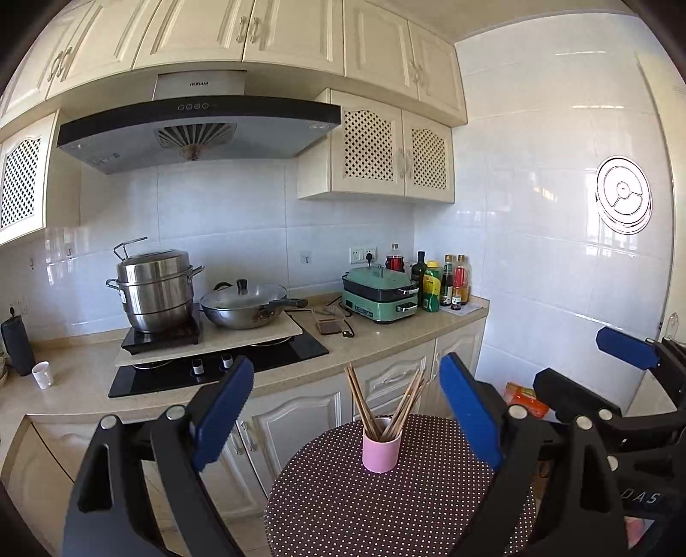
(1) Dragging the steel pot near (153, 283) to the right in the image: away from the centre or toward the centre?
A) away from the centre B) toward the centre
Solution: B
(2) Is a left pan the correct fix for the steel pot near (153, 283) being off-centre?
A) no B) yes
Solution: B
